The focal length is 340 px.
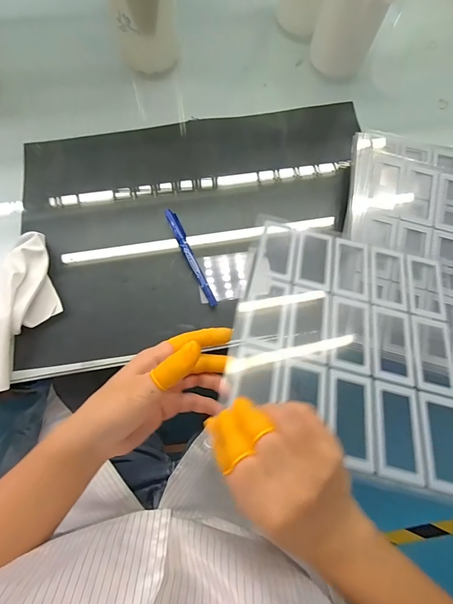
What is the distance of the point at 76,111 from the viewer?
0.64 metres

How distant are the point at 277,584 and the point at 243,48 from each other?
1103mm

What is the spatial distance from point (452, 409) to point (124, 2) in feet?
1.99

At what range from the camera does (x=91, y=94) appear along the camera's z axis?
630 millimetres

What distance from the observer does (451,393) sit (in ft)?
1.06

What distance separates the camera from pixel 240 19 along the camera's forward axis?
0.86 meters

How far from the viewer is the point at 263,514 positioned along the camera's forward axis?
211 millimetres

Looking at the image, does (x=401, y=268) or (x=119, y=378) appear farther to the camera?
(x=401, y=268)

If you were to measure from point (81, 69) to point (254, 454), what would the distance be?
27.19 inches

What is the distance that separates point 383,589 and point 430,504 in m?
1.08

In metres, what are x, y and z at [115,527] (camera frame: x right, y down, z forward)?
(-0.086, 0.174, 0.266)

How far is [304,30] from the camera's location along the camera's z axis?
1.707 feet

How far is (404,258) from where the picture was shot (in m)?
0.40

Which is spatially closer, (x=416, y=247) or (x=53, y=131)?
(x=416, y=247)

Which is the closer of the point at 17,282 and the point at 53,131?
the point at 17,282

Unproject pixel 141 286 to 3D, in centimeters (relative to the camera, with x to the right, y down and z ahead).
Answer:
(-10.7, -2.0, 42.7)

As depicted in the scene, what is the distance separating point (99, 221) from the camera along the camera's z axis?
3.980 feet

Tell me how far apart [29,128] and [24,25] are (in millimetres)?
151

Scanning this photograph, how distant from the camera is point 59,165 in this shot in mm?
677

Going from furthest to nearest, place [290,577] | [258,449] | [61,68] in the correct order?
1. [61,68]
2. [290,577]
3. [258,449]

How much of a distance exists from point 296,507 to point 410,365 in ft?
0.64

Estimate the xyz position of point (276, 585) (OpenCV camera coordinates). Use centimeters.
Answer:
(3.5, 19.6, 23.9)

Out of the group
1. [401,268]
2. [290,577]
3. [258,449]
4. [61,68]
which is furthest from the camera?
[61,68]
